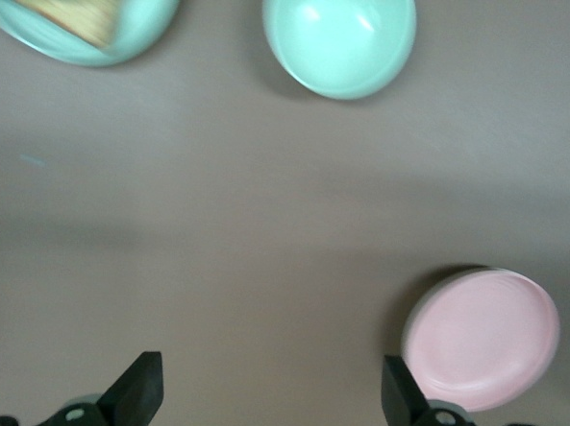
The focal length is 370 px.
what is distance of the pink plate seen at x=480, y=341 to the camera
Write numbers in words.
Four hundred seventy-nine millimetres.
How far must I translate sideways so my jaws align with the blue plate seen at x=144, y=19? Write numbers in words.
One hundred forty-four millimetres to the left.
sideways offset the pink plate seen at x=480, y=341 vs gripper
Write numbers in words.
Two hundred forty-eight millimetres to the right.
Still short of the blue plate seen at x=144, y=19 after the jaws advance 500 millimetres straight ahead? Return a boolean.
False
